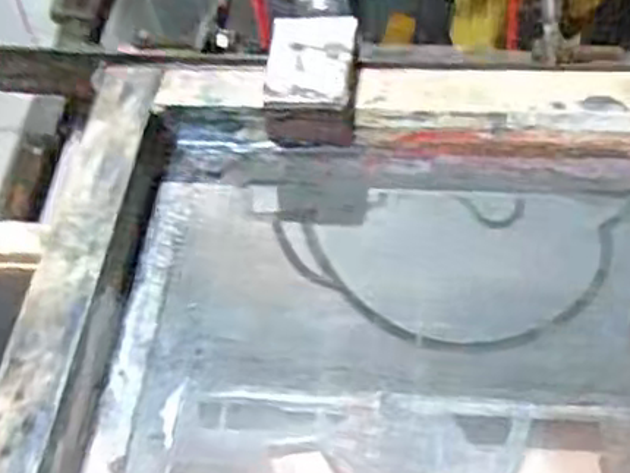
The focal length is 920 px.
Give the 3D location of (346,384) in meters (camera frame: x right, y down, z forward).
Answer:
(0.016, 0.077, 0.476)

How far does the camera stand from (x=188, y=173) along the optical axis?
1.883 ft

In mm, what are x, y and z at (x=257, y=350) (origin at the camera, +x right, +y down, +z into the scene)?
(-31, 62, 496)

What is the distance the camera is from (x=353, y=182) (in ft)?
1.839

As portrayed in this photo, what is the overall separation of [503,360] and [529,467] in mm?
63

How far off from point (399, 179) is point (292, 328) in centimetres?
12.0

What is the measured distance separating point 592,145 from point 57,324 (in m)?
0.327

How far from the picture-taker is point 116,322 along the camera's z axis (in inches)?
19.88

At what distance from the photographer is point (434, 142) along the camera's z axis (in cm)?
57.4

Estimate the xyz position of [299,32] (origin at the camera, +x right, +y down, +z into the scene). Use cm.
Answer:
(-0.9, -12.7, 58.4)

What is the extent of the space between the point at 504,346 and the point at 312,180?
0.516 ft

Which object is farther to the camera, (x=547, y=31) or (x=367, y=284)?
(x=547, y=31)

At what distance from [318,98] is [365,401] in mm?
182

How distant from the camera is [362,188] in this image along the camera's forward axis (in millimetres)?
557

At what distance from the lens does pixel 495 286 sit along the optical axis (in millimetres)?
509

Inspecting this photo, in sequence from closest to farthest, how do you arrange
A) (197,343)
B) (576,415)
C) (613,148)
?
(576,415) → (197,343) → (613,148)

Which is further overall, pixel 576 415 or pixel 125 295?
pixel 125 295

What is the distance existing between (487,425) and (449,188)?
16.0cm

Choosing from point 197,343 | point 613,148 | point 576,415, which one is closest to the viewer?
point 576,415

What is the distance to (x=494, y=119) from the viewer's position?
545 mm

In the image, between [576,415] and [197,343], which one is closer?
[576,415]

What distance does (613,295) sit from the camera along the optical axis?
49.4cm

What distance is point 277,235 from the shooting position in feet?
1.771
